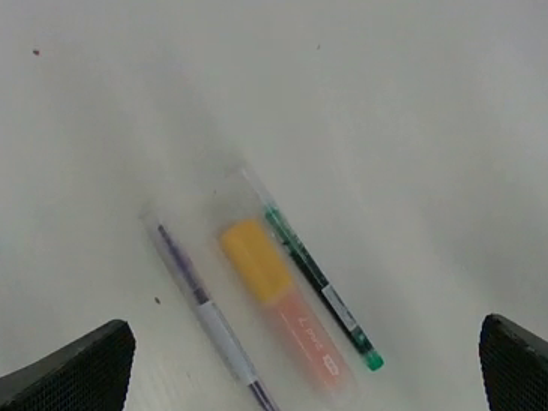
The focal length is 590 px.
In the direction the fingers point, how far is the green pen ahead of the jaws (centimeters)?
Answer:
Approx. 13.8 cm
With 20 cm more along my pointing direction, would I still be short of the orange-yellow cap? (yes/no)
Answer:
No
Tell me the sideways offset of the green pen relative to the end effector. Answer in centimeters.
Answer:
Left by 0.8 cm
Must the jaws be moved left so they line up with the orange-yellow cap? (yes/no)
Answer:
Yes
